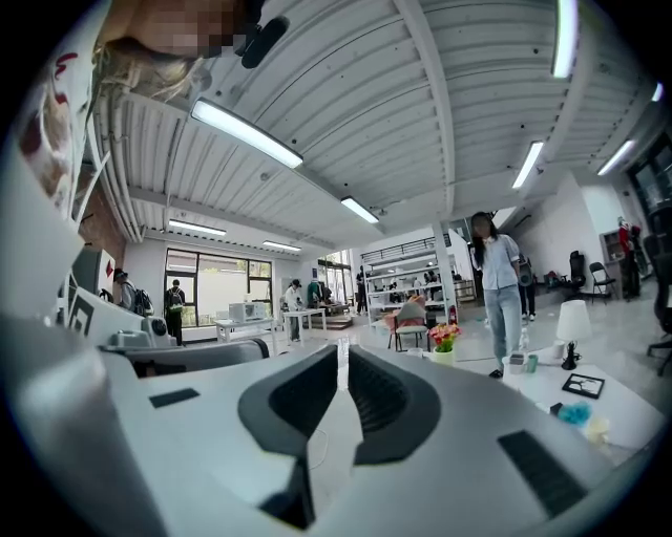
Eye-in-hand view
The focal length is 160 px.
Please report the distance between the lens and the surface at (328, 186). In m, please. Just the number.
2.46

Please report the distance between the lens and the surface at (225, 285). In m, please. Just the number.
4.46

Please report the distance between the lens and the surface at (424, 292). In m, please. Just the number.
4.01

